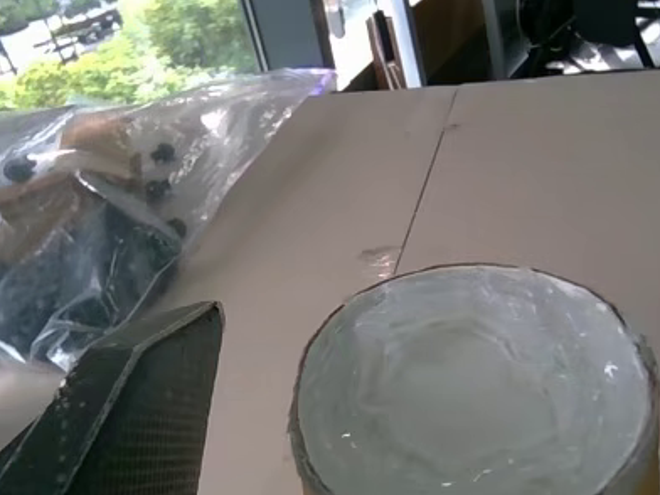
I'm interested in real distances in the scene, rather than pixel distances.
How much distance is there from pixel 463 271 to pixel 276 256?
338mm

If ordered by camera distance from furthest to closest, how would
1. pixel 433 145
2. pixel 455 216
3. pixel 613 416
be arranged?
pixel 433 145 → pixel 455 216 → pixel 613 416

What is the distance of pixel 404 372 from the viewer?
0.092 metres

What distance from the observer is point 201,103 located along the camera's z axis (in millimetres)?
599

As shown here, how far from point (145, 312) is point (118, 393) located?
14.07 inches

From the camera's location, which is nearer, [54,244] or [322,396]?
[322,396]

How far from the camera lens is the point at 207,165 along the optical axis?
0.528 metres

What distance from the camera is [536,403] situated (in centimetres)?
8.5

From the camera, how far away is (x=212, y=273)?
43.5 centimetres

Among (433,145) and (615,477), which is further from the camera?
(433,145)

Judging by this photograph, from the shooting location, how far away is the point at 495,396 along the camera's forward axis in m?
0.087

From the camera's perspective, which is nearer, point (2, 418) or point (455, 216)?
point (2, 418)

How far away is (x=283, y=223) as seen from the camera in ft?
1.541

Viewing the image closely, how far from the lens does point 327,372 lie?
0.093m

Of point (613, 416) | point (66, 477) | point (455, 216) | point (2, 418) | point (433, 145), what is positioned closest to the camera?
point (66, 477)

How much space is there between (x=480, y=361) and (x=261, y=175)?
1.483 feet

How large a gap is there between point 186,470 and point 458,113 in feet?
1.687

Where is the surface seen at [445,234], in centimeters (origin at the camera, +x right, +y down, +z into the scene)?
(7.3, -0.8, 41.7)

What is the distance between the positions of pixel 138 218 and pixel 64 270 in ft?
0.179

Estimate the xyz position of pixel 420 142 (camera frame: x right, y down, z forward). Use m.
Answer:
(0.072, -0.084, 0.532)

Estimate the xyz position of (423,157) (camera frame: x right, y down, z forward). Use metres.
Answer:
(0.072, -0.069, 0.511)

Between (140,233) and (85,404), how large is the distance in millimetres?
368

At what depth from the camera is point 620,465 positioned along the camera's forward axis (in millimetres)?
75
